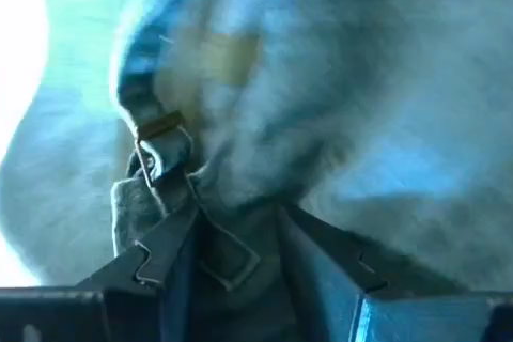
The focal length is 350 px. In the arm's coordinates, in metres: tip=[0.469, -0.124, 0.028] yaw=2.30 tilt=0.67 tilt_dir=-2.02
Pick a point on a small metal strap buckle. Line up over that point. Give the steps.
Small metal strap buckle: pixel (155, 140)
Spot straight below the gripper: (246, 220)
Gap right in the image ~ -0.027 m
Gap up in the image ~ 0.025 m
Image right, in the arm's axes = (cos(yaw), sin(yaw)) = (cos(2.30), sin(2.30)) = (-0.666, 0.746)
Image up, in the arm's axes = (-sin(yaw), cos(yaw)) = (-0.746, -0.666)
Move = gap right * image right + gap up * image up = -0.027 * (-0.666, 0.746) + 0.025 * (-0.746, -0.666) = (-0.001, -0.037) m
New position = tip + move = (0.469, -0.124) + (-0.001, -0.037) = (0.468, -0.161) m
Length of the move = sqrt((-0.001)**2 + (-0.037)**2) = 0.037 m
Lined up to begin with (within 0.02 m)? 0.037 >= 0.02, so no
